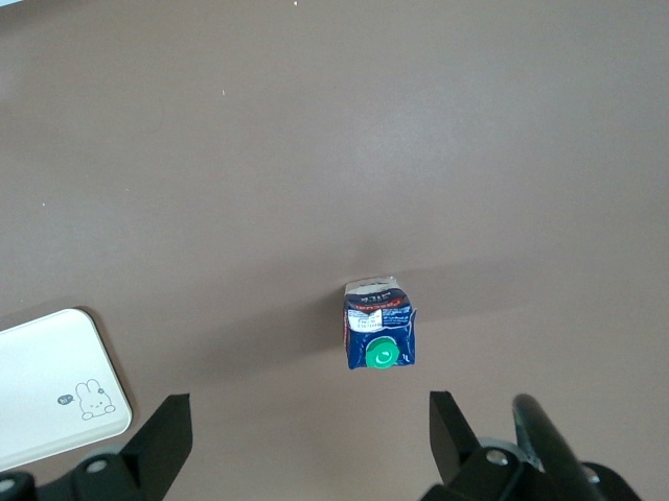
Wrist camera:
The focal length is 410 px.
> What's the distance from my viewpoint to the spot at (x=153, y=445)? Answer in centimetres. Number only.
11.8
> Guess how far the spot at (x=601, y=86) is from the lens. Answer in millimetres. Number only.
544
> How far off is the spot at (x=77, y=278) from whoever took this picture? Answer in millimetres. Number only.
624
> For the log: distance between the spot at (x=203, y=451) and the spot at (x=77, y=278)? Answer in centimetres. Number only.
34.3
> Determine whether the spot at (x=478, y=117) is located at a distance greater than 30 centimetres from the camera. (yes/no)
yes
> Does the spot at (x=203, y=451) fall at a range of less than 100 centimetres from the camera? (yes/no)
yes
